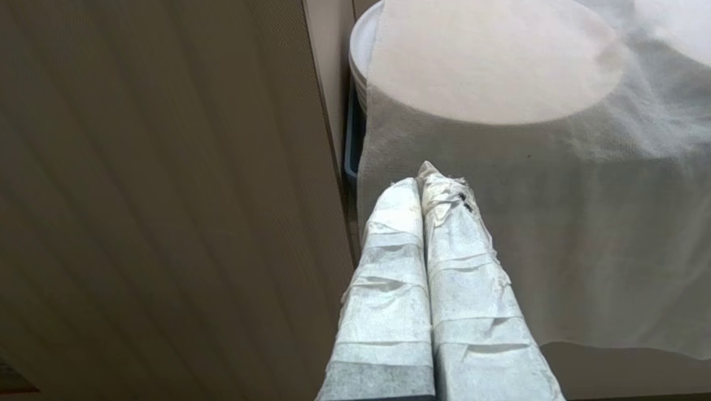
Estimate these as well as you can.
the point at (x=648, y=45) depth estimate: 42 cm.
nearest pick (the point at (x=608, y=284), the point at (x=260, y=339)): The point at (x=608, y=284).
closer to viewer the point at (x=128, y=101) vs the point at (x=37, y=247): The point at (x=128, y=101).
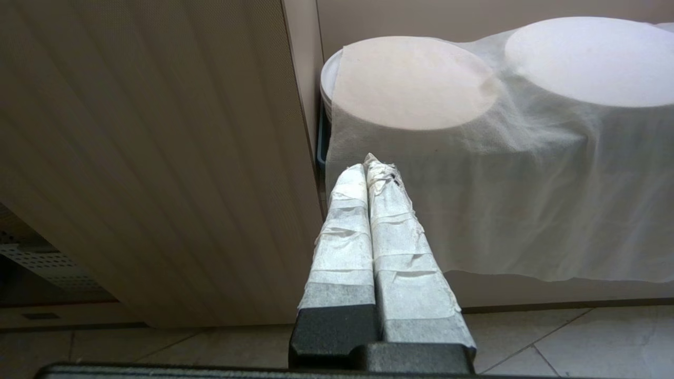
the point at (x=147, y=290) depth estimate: 57 cm.
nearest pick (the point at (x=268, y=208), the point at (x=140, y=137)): The point at (x=140, y=137).
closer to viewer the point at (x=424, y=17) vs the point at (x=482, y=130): The point at (x=482, y=130).
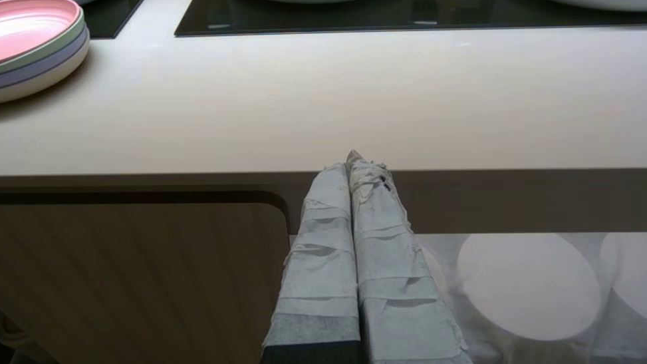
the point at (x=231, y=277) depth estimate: 47 cm.
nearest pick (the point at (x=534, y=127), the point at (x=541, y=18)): The point at (x=534, y=127).
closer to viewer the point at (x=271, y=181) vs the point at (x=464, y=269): The point at (x=271, y=181).
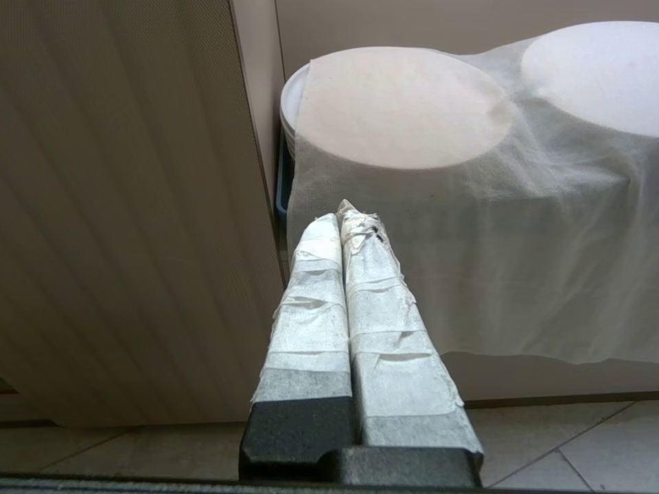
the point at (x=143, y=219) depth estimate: 37 cm.
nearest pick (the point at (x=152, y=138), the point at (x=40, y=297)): The point at (x=152, y=138).
